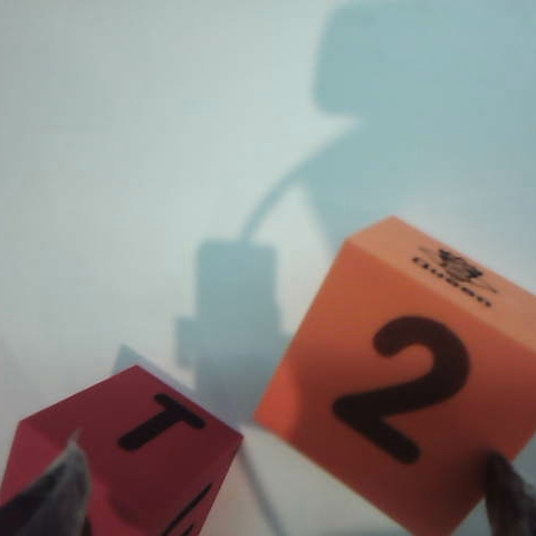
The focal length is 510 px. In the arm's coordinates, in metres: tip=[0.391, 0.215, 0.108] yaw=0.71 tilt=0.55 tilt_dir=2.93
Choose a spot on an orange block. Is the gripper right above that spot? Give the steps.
Orange block: pixel (415, 379)
Going straight down, the gripper lands at: (328, 418)
Error right in the picture ≈ 0.020 m
Error up in the picture ≈ 0.012 m
Picture right, in the arm's axes = (cos(yaw), sin(yaw)) = (cos(0.71), sin(0.71)) = (0.758, 0.652)
Picture up, in the arm's axes = (-sin(yaw), cos(yaw)) = (-0.652, 0.758)
Move = error right × picture right + error up × picture up = 0.020 × (0.758, 0.652) + 0.012 × (-0.652, 0.758) = (0.007, 0.022) m
New position = tip + move = (0.391, 0.215) + (0.007, 0.022) = (0.398, 0.237) m
Length of the move = √(0.007² + 0.022²) = 0.023 m
Lined up (within 0.02 m)? 0.023 ≥ 0.02, so no
